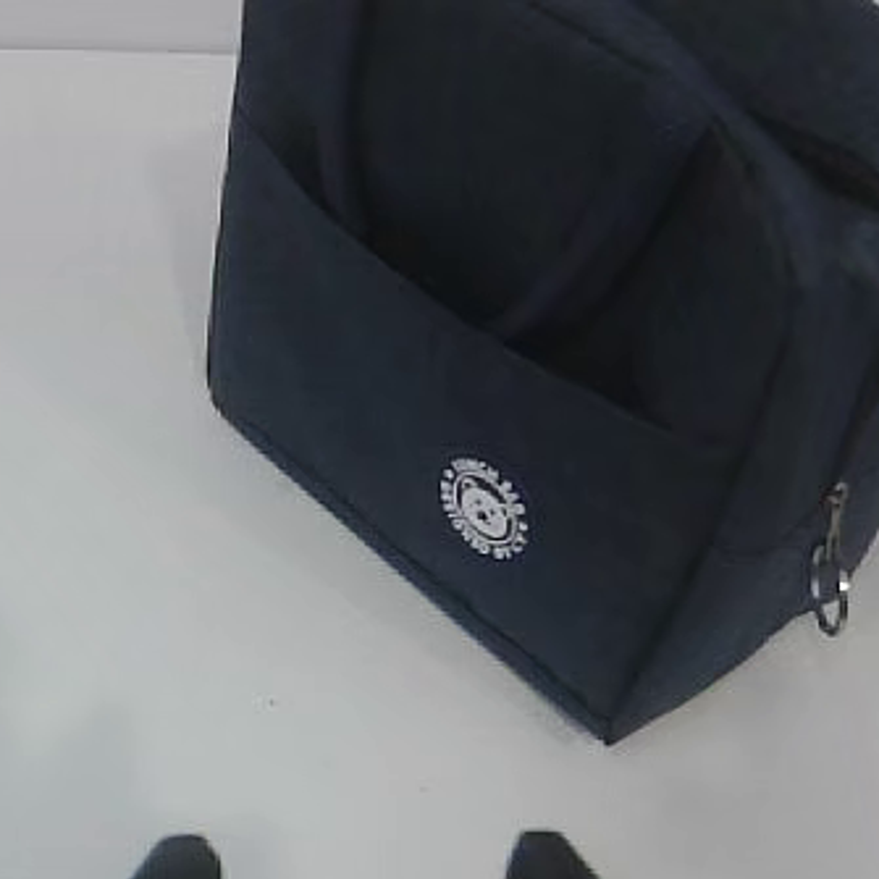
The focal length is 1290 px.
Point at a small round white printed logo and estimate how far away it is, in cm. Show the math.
Position in the image: (486, 507)
Edges: (450, 462), (519, 554)
Span in pixels = √((519 − 450)² + (554 − 462)²) = 115 px
True span ≈ 3.4 cm
Distance from the camera = focal length × true span ÷ span in pixels = 1290 × 3.4 ÷ 115 = 38.1 cm
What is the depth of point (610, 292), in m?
0.32
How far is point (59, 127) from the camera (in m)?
0.60
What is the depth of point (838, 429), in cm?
33.3
